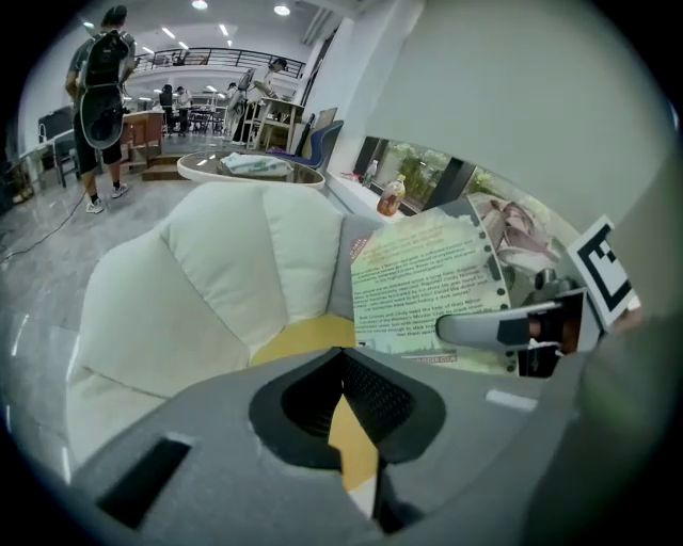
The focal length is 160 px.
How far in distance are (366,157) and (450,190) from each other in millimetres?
909

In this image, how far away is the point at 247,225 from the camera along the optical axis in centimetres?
30.1

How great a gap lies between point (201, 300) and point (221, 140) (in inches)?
138.60

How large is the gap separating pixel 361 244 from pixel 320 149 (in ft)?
3.653

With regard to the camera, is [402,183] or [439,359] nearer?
[439,359]

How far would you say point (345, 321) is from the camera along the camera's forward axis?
441mm

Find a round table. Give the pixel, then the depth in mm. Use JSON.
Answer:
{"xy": [205, 166], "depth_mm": 350}

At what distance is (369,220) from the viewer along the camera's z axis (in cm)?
48.4

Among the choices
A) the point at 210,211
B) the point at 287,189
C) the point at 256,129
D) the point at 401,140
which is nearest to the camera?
the point at 210,211

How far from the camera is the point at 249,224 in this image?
30.5 centimetres

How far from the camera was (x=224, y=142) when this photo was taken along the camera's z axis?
1.945 m

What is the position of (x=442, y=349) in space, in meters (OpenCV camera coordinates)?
(0.092, 0.074, 0.125)

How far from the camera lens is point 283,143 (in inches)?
84.55

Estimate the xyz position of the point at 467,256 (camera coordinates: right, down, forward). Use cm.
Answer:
(12.2, -1.2, 13.3)

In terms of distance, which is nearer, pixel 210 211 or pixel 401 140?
pixel 210 211

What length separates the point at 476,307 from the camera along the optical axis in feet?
0.381

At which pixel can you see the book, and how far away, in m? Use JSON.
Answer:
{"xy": [422, 283], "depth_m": 0.157}

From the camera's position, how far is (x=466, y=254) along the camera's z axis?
134mm

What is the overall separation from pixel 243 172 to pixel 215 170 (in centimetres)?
9.5
